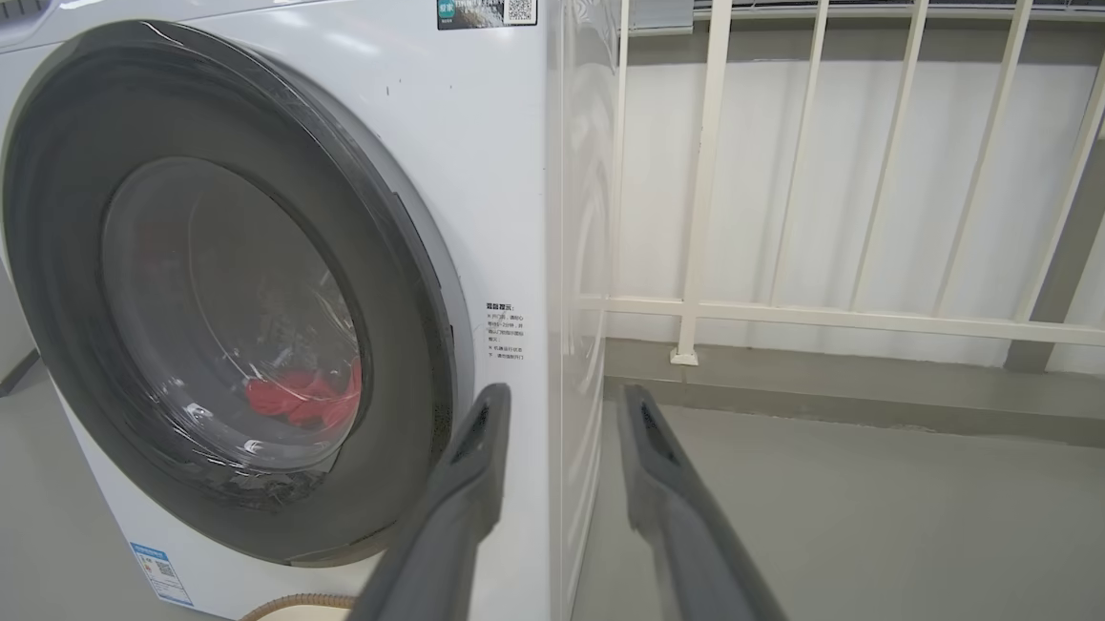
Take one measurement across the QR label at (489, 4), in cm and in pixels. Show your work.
Actual size ≈ 6.5 cm
Endpoints: (437, 7), (536, 2)
Size in pixels = √((536 - 437)² + (7 - 2)²) = 99 px
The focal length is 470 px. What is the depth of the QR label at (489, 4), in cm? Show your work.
Depth = focal length · actual size / size in pixels = 470 · 6.5 / 99 = 30.9 cm
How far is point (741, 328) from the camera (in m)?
1.410
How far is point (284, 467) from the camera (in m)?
0.495
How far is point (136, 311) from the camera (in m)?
0.483
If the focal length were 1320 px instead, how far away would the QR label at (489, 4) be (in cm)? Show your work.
Depth = focal length · actual size / size in pixels = 1320 · 6.5 / 99 = 86.7 cm
